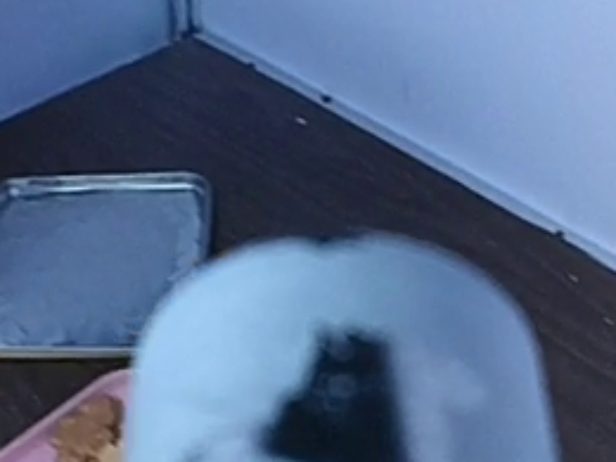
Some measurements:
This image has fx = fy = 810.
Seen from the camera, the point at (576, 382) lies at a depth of fifty-one centimetres.
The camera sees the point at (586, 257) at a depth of sixty centimetres.
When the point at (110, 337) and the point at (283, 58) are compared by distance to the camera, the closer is the point at (110, 337).
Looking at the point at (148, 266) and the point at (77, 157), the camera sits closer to the point at (148, 266).
